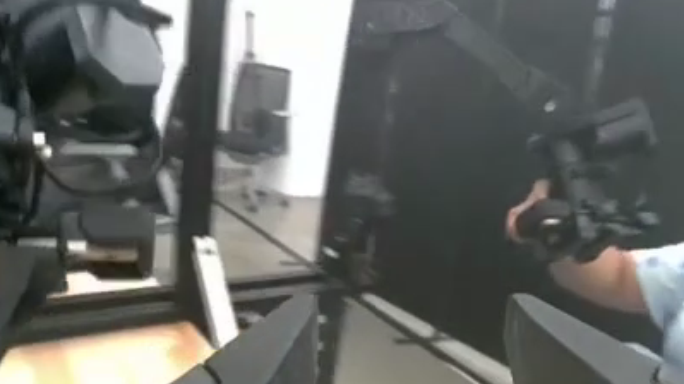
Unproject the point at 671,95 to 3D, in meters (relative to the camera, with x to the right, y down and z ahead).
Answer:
(1.037, -0.305, 1.713)

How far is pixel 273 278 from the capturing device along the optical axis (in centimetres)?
80.1

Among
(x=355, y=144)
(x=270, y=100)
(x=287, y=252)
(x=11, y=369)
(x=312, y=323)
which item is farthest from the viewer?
(x=270, y=100)

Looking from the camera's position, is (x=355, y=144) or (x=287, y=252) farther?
(x=287, y=252)

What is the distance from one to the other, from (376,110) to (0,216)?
2.72 meters

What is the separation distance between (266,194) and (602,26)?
2818mm

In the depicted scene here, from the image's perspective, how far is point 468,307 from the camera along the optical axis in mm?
2461

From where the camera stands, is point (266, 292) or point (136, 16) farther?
point (266, 292)

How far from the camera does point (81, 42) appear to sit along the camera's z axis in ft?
0.97

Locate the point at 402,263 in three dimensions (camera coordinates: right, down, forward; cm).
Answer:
(30.8, 36.5, 280.5)

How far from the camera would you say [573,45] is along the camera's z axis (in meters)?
1.97

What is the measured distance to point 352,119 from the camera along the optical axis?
312.4cm

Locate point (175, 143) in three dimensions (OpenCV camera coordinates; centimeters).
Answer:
(-18.4, -5.3, 62.8)

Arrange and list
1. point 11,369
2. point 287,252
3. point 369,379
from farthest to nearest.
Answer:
point 287,252 > point 369,379 > point 11,369

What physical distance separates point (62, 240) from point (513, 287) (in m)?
2.17

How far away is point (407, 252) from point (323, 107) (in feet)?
5.07

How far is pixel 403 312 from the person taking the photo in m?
2.77

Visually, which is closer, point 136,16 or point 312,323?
point 312,323

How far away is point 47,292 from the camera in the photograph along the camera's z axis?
1.035 feet

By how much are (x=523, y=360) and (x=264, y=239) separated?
11.815 feet

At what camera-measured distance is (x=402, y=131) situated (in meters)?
2.79

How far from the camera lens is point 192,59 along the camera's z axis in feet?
2.00

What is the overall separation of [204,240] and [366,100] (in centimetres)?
243.6
